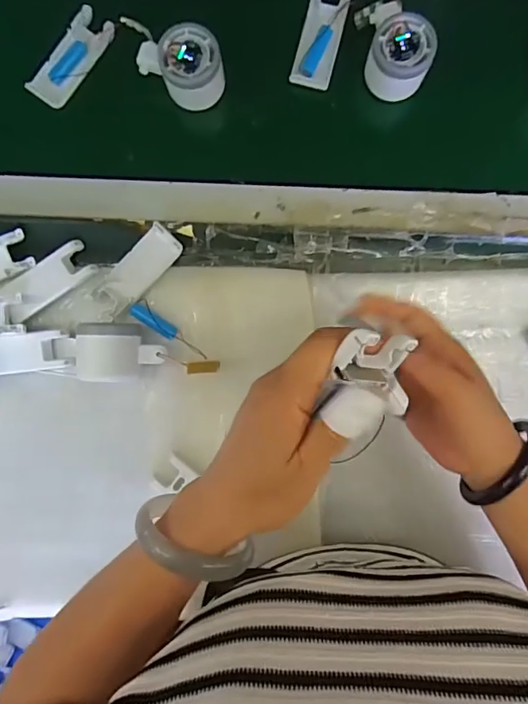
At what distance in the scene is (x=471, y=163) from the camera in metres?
0.565

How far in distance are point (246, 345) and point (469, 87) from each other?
1.287 feet

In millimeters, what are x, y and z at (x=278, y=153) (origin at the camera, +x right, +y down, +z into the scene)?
(17, -236, 570)

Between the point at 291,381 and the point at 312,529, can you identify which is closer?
the point at 291,381

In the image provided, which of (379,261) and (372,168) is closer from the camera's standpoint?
(379,261)

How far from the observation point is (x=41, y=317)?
488 millimetres

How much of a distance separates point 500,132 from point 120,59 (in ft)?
1.386

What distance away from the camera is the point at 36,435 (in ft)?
1.668

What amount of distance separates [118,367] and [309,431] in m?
0.270

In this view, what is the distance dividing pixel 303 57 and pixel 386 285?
0.250 metres

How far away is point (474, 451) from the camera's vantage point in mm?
314

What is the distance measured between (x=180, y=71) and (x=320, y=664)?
483 millimetres

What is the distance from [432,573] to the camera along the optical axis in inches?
11.59

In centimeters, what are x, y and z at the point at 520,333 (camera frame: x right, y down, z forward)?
(25.8, -1.9, 48.3)

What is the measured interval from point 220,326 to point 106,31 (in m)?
0.331

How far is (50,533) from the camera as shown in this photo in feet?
1.661

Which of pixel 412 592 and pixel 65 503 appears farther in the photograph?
pixel 65 503

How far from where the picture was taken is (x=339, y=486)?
48.4cm

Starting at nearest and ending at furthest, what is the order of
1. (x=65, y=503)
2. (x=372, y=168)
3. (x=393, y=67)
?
(x=393, y=67)
(x=65, y=503)
(x=372, y=168)

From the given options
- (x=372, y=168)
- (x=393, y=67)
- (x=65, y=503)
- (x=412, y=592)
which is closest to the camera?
(x=412, y=592)

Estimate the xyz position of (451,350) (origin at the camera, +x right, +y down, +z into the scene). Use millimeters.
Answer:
(128, -1, 328)

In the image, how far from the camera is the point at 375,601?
271 millimetres

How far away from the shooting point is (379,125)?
1.858 feet
